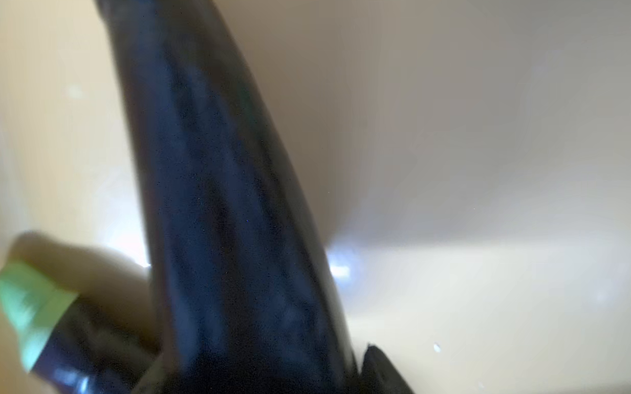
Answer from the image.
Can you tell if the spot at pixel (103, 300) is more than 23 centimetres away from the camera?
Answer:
no
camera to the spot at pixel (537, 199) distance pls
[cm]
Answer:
Estimated at 13.4 centimetres.
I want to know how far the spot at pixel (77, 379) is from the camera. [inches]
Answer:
The camera is 4.2 inches from the spot at pixel (77, 379).
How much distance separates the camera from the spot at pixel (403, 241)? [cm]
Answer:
The camera is 13.1 centimetres from the spot at pixel (403, 241).
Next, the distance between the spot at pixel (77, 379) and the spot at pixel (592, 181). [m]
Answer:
About 0.184 metres, straight-line.
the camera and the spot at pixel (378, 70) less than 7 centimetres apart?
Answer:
no
